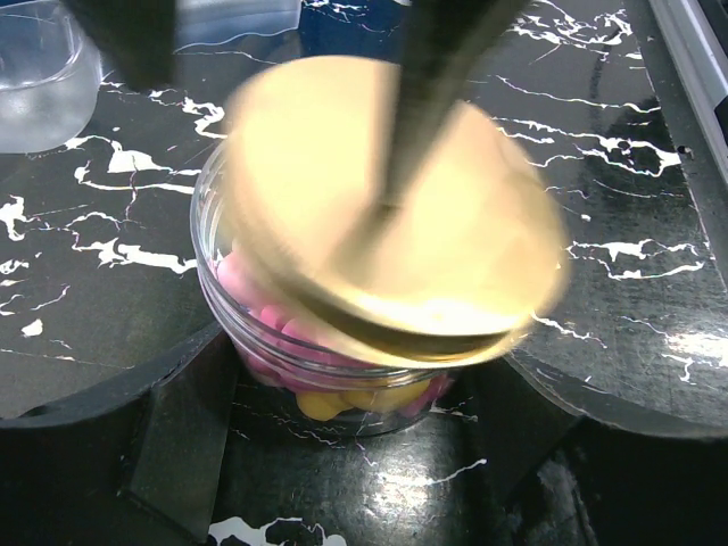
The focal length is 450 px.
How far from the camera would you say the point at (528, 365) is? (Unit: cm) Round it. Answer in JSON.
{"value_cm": 11}
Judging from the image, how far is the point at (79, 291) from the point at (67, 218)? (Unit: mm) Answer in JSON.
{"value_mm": 36}
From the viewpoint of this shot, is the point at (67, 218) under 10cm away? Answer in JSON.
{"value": false}
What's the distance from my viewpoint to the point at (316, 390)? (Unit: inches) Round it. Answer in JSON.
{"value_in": 4}
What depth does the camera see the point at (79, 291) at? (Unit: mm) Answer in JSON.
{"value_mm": 159}
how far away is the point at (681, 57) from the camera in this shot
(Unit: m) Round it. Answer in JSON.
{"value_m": 0.28}
